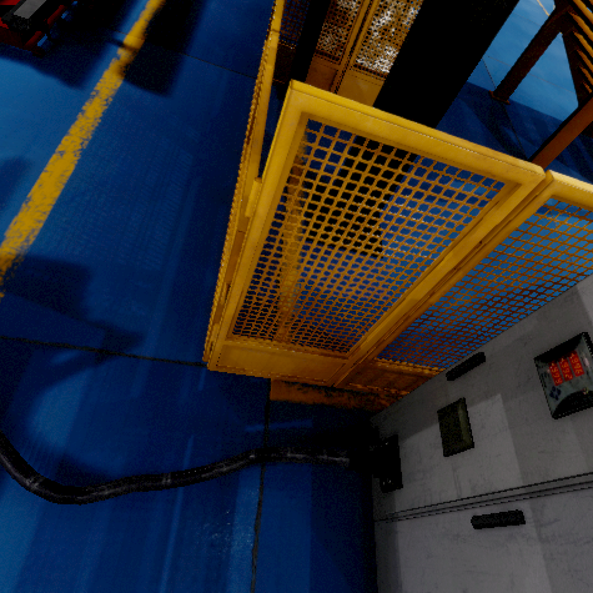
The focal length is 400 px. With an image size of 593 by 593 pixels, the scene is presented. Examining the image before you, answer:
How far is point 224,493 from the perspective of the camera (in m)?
2.62

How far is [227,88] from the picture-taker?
4.91 meters

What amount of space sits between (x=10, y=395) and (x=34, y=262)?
3.26 feet

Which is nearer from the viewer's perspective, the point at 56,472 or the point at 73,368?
the point at 56,472

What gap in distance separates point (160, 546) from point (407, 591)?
4.66 ft

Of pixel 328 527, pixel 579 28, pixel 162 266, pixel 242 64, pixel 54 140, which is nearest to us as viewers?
pixel 328 527

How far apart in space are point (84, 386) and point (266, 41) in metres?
4.28

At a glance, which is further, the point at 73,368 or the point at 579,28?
the point at 579,28

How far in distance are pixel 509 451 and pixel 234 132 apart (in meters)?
4.10

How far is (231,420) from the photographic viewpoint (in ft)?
9.41

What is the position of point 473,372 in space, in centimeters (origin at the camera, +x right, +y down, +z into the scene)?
(92, 39, 201)

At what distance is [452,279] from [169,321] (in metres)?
2.12

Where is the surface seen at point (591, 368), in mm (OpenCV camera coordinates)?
(1061, 259, 1372)

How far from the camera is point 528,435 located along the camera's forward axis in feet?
5.28

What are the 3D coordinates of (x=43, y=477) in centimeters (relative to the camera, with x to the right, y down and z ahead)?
(-139, 100, 234)

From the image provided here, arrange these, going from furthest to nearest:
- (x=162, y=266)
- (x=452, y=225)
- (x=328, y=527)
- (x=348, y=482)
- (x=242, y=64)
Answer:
(x=242, y=64) > (x=452, y=225) > (x=162, y=266) > (x=348, y=482) > (x=328, y=527)

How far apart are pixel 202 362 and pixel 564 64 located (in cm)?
1229

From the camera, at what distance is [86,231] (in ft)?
10.9

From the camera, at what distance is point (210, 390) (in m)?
2.94

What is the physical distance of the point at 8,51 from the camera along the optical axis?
413 centimetres

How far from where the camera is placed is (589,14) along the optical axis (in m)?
5.45

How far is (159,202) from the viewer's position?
12.1 ft

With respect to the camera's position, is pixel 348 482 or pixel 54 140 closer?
pixel 348 482
